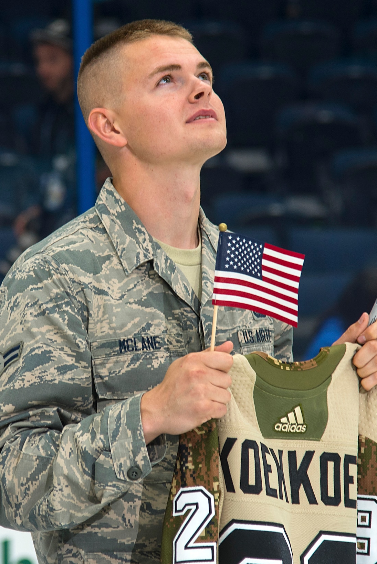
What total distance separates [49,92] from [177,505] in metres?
5.31

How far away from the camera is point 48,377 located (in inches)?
111

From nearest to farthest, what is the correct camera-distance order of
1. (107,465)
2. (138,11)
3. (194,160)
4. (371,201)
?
(107,465) → (194,160) → (371,201) → (138,11)

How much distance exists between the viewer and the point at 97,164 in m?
7.53

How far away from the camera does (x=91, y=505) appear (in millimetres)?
2698

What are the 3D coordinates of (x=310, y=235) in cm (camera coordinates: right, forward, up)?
(66, 885, 25)

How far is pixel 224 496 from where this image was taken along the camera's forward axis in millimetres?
2840

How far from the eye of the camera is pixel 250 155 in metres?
11.3

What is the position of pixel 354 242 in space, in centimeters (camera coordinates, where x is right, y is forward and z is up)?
(91, 895, 22)

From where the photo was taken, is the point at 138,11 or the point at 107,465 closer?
the point at 107,465

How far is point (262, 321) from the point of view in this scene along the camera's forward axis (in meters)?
3.51

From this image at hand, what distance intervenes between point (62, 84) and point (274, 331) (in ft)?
13.8

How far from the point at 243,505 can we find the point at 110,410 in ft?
0.97

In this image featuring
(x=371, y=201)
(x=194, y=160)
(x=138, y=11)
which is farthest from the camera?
(x=138, y=11)

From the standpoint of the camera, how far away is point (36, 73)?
28.7ft

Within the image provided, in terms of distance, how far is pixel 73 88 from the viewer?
7431 mm

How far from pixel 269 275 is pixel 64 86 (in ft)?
15.4

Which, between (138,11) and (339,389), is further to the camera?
(138,11)

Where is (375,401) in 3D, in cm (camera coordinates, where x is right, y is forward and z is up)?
(35, 306, -22)

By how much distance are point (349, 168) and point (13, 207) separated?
2589mm

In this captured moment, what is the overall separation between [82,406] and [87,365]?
0.26 ft

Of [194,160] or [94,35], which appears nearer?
[194,160]

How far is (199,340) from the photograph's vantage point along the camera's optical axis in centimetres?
324
